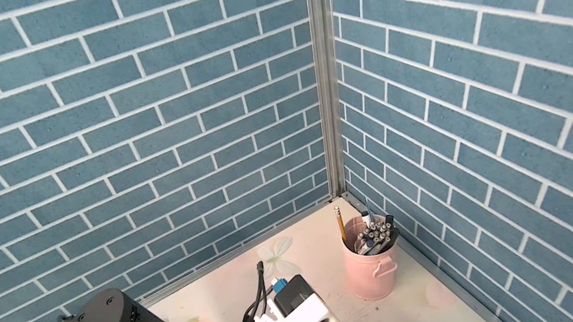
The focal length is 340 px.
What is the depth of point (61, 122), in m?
0.516
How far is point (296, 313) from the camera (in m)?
0.283
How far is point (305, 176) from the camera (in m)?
0.830
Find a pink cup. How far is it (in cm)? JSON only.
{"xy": [371, 272], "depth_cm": 56.3}
